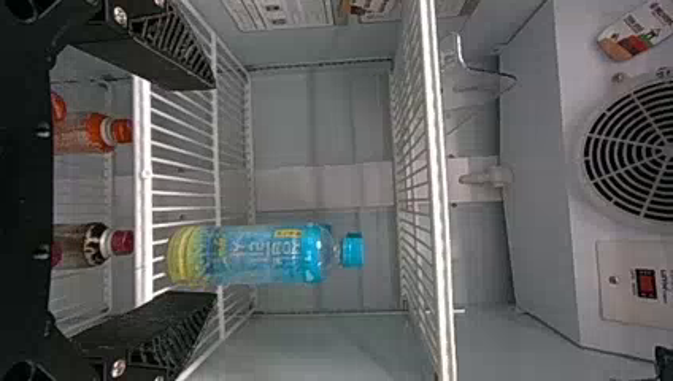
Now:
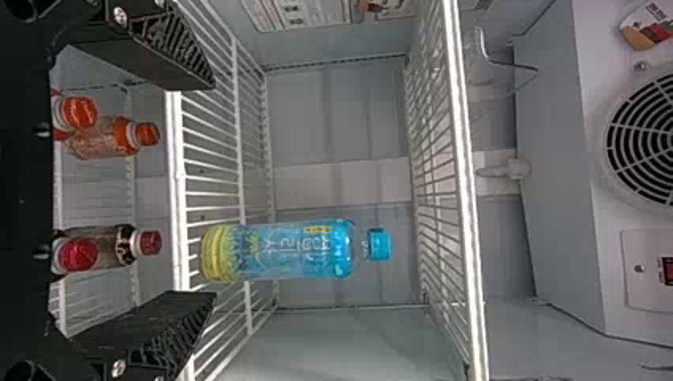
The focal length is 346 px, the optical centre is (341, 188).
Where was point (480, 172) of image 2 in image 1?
[463, 178]
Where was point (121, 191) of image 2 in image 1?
[96, 188]
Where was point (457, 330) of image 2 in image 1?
[430, 340]
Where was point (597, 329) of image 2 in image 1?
[572, 340]
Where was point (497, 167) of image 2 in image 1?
[480, 174]
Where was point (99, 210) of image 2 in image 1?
[73, 208]
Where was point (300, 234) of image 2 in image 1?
[271, 237]
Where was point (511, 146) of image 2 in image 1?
[494, 153]
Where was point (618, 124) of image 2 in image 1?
[595, 135]
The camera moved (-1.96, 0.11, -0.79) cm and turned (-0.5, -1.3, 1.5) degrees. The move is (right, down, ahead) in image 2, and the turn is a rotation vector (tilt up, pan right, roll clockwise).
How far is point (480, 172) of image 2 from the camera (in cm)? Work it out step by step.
In image 1: (463, 178)
Lens distortion: small
Corrected for the turn = (463, 178) rotated by (0.5, 1.3, -1.5) degrees = (472, 172)
Shift in x = 472 − 480 = -8 px, too small to triangulate
Depth by eye ≈ 63.7 cm
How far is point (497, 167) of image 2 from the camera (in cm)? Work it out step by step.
In image 1: (480, 174)
Lens distortion: small
Corrected for the turn = (480, 174) rotated by (0.5, 1.3, -1.5) degrees = (489, 167)
Shift in x = 489 − 497 = -8 px, too small to triangulate
Depth by eye ≈ 61.2 cm
